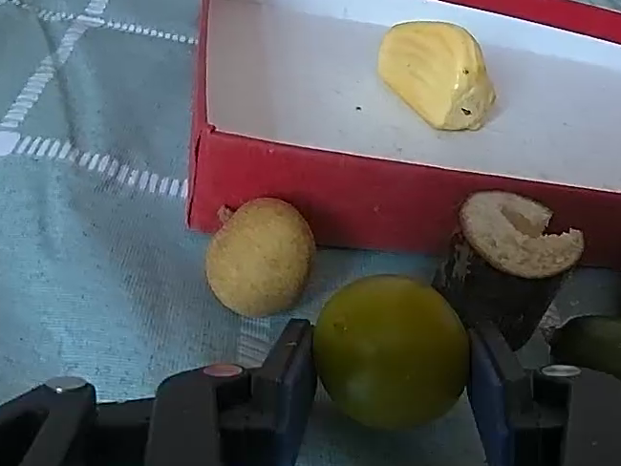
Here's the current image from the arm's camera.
If the robot clears objects from left to right in the image, which does it pick first, the round green fruit at [390, 349] or the tan round fruit at [261, 255]?
the tan round fruit
Suppose the round green fruit at [390, 349] gets towed away from the tan round fruit at [261, 255]. Which side of the round green fruit at [390, 349] is at the back, left or right?
left
